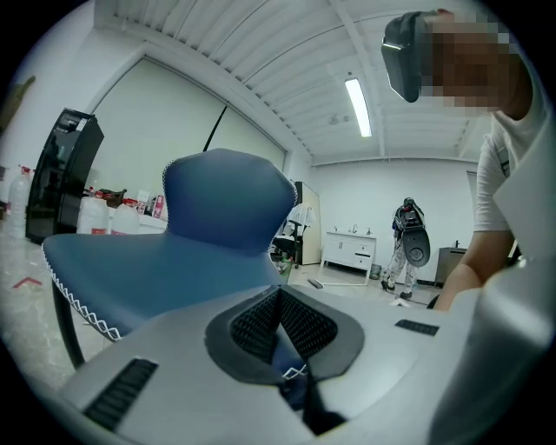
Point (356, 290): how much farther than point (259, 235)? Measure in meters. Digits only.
0.94
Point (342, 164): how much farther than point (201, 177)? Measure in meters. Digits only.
2.91
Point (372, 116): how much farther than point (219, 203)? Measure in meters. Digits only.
1.36
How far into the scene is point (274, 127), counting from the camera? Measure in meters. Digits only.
2.43
